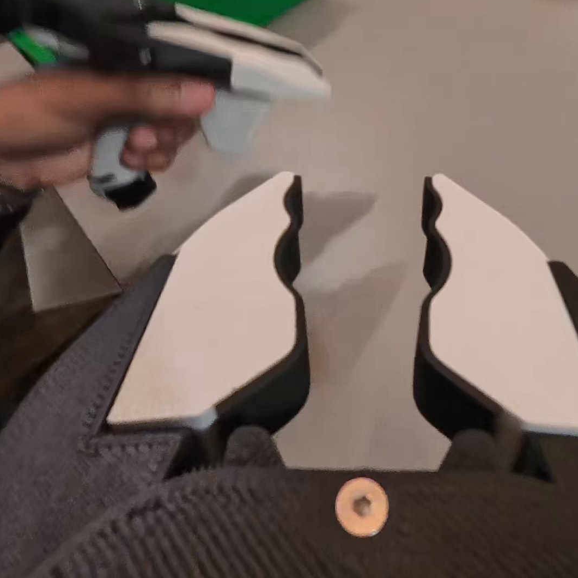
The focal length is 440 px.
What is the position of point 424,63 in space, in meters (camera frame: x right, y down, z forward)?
(0.116, -0.195, 0.336)

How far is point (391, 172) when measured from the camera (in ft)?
0.95

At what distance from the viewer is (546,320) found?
7.6 centimetres

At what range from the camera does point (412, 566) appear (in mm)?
51

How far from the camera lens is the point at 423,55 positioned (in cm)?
34.1

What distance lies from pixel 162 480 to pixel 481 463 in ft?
0.14

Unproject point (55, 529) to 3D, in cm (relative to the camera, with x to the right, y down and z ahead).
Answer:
(-2.6, 2.6, 6.3)

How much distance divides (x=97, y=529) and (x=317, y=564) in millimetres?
25

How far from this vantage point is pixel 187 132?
0.25m

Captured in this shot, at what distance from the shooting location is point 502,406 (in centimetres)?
6.6

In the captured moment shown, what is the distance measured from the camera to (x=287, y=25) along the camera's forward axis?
427mm

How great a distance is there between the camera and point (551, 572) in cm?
4.8

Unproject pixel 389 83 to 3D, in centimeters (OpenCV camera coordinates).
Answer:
(8.4, -17.4, 33.6)

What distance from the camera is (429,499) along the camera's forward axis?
55mm
